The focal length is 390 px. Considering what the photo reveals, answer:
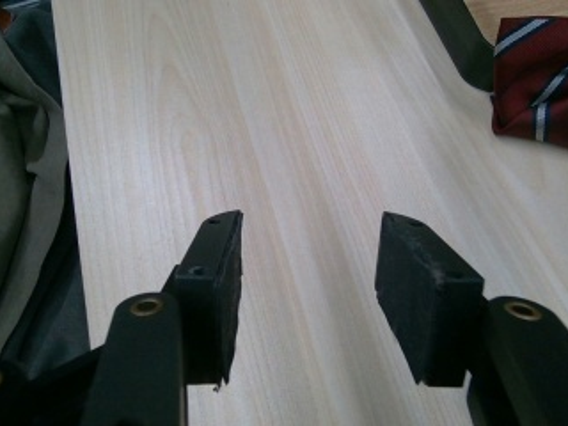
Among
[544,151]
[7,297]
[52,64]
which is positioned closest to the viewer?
[544,151]

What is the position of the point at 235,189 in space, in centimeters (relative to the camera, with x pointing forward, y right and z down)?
(21.0, -2.7, -1.3)

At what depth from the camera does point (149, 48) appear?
243mm

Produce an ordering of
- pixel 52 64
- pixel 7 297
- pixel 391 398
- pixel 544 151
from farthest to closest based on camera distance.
pixel 52 64 > pixel 7 297 > pixel 544 151 > pixel 391 398

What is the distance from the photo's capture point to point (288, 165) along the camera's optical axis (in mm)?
212

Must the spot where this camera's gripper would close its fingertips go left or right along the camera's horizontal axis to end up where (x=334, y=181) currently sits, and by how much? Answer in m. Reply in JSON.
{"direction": "right", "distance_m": 0.021}

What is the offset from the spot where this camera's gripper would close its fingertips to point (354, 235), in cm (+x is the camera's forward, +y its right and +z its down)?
(8.5, 3.0, 0.5)

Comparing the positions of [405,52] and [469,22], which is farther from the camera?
[405,52]

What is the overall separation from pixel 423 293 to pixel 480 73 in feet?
0.594

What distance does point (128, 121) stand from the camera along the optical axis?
22.7 cm

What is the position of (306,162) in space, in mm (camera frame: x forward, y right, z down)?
(212, 12, -28)

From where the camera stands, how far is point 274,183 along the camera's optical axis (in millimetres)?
209

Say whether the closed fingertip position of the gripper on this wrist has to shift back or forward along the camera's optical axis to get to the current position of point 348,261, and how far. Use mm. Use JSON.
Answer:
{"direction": "forward", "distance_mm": 81}

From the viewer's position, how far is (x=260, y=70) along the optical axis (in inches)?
9.13

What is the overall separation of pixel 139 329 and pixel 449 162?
0.186m

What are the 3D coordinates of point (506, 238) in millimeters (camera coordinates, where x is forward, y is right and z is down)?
(192, 109, 13)

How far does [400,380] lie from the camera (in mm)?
176

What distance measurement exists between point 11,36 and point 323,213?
0.306m

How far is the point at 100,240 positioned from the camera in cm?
20.6

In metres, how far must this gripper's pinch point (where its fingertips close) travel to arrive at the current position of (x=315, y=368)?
0.094

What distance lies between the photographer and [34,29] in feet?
1.047

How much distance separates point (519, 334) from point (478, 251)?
0.464 ft

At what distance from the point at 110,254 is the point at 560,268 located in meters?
0.224

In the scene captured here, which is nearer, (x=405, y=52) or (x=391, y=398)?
(x=391, y=398)

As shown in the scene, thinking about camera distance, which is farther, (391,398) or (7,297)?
(7,297)

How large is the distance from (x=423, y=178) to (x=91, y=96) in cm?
20.2

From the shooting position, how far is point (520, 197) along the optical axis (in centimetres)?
19.8
